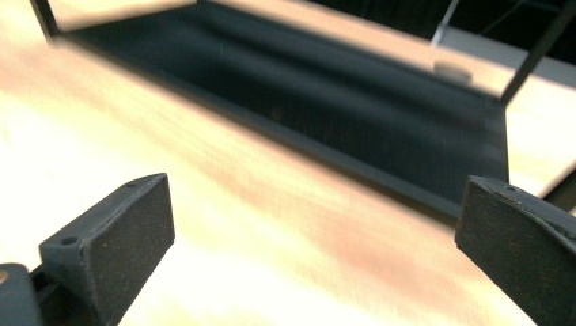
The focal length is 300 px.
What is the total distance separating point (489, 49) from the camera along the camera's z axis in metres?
1.19
